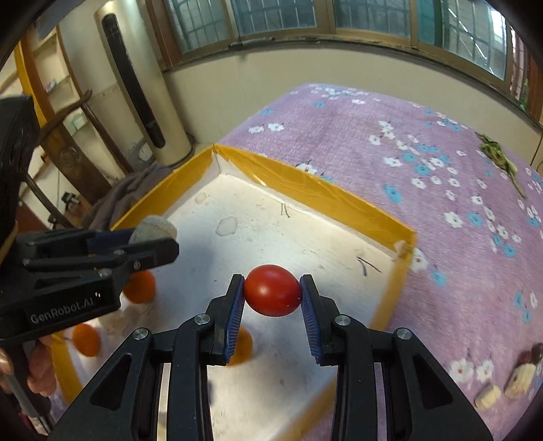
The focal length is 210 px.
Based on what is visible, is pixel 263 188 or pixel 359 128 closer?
pixel 263 188

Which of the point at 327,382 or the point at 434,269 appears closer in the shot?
the point at 327,382

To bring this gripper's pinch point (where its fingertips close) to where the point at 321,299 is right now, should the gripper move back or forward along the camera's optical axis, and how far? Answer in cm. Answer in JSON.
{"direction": "back", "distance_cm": 3.6}

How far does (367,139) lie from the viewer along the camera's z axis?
0.868 ft

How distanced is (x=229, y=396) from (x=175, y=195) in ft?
0.666

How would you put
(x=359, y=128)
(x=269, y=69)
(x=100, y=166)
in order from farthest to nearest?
(x=100, y=166)
(x=269, y=69)
(x=359, y=128)

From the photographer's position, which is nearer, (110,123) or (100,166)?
(110,123)

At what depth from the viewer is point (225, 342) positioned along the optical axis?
0.068m

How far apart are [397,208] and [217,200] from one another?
19.6 cm

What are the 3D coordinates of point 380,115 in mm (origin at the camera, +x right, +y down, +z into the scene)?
(196, -196, 294)

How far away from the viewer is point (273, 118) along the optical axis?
337 millimetres

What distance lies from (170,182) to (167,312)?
0.133 metres

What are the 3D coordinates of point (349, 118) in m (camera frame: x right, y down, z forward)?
(0.132, -0.179, 0.295)

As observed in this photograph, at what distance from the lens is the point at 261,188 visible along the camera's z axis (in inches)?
8.81

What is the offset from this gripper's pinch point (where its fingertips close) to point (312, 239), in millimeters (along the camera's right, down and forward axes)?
(36, -25, 53)

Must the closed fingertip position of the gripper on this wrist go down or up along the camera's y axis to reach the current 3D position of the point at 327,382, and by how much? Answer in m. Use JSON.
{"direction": "down", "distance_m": 0.073}

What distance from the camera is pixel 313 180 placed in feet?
0.567

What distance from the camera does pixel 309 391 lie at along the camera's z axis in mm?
111

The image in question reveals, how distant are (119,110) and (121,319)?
1792 millimetres

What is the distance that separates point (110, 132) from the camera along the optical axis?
3.961 feet

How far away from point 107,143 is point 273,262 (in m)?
0.869

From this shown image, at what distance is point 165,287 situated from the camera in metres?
0.171

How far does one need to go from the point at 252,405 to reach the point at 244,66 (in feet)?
4.848

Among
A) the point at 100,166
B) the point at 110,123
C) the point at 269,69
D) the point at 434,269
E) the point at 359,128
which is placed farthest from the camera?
the point at 100,166

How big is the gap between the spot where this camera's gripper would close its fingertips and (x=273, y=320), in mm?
38

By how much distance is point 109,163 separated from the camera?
137.4 cm

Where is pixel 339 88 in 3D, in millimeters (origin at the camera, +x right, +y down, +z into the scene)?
(171, -337, 409)
